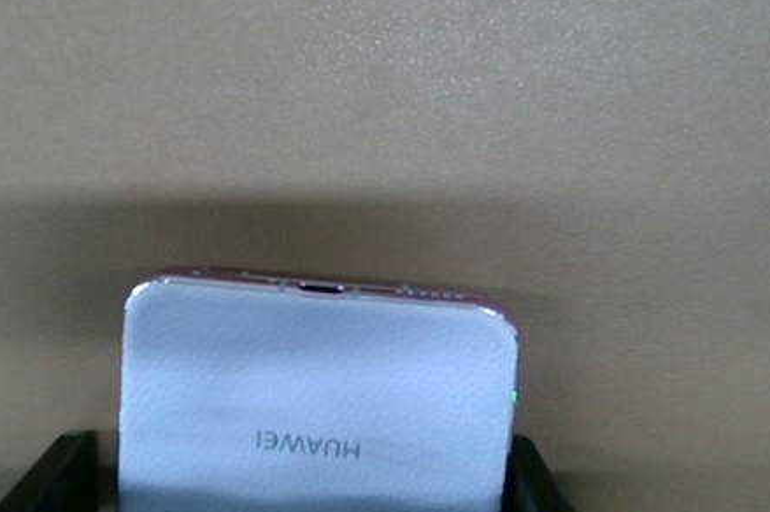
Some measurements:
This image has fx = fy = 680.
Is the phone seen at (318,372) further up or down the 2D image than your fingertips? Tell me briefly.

The phone seen at (318,372) is further up in the 2D image.

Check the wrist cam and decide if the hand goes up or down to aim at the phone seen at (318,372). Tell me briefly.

Looks like up.

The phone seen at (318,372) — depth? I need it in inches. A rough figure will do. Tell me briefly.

Around 5in.

